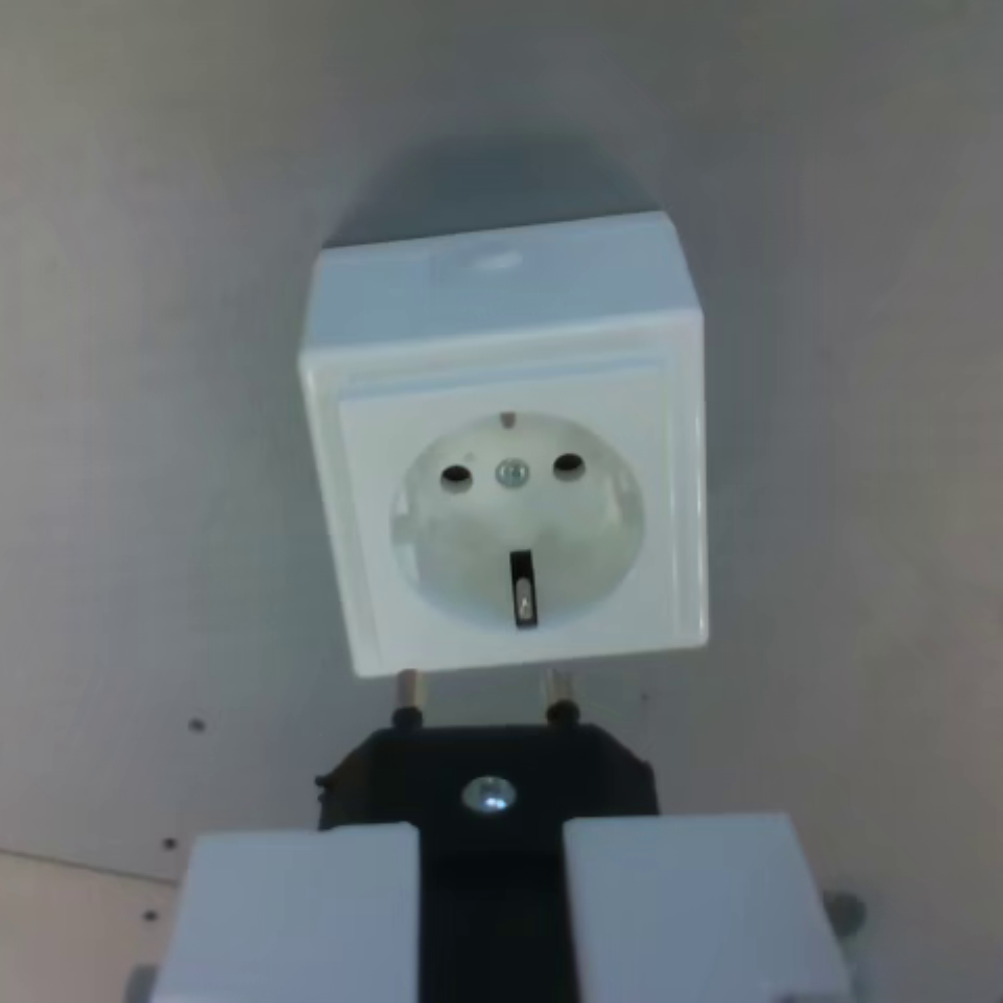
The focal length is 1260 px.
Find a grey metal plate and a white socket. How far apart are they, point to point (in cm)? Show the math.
Grey metal plate: at (63, 210), depth ~ 22.6 cm
White socket: at (504, 377), depth ~ 18.8 cm
Offset in the image plane ~ 8.4 cm
Depth offset = 22.6 - 18.8 = 3.8 cm
Straight-line distance = sqrt(offset in the image plane**2 + depth offset**2) = sqrt(8.4**2 + 3.8**2) = 9.2 cm
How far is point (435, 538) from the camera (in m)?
0.214
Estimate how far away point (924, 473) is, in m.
0.252
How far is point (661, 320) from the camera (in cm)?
18.8
